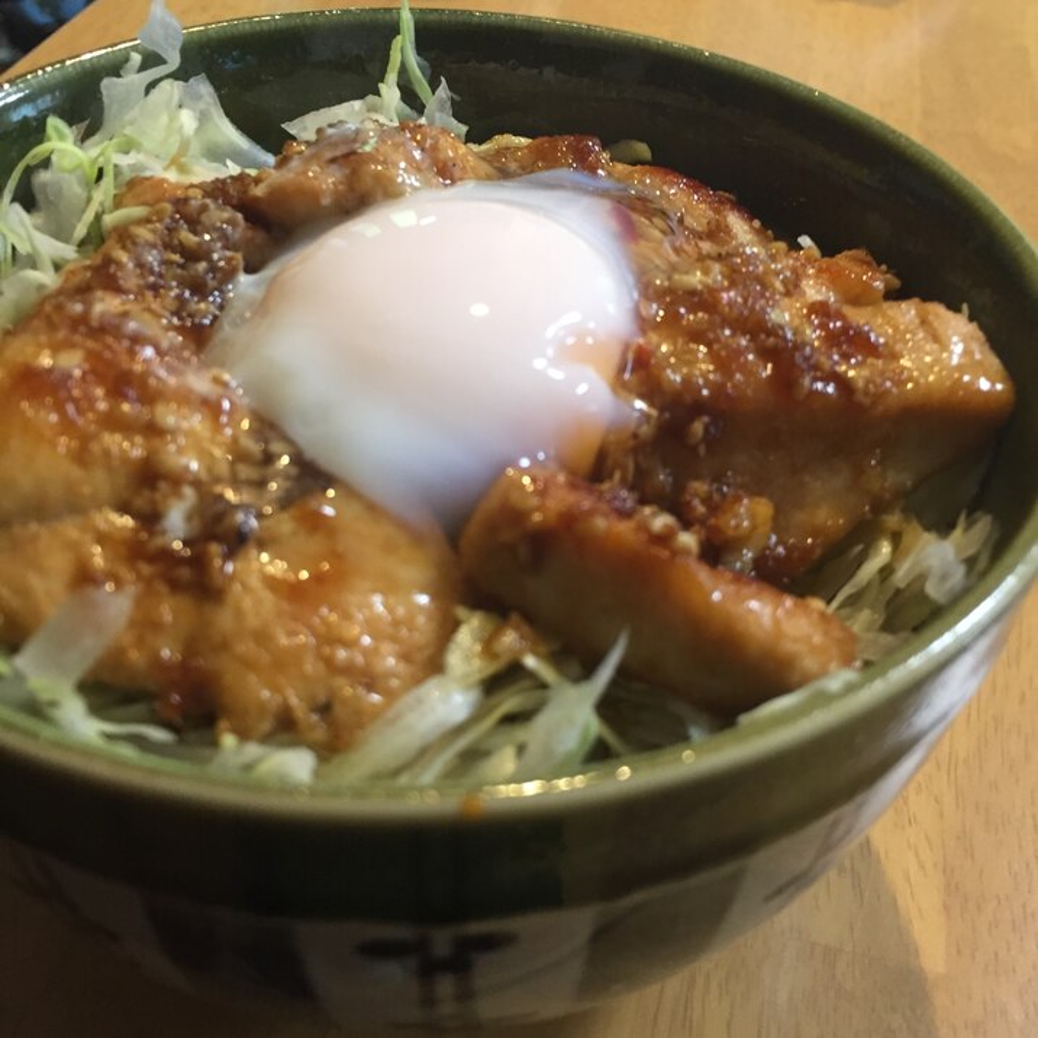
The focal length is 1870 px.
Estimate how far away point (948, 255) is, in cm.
27.5
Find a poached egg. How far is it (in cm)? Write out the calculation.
Pixel: (441, 341)
Opposite edges: (244, 390), (635, 292)
Size in the image = √((635 - 244)² + (390 - 292)²) = 403 px
Real size ≈ 5.3 cm
Depth = focal length × real size / size in the image = 1870 × 5.3 / 403 = 24.6 cm
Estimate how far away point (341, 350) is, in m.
0.24
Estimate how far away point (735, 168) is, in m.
0.31
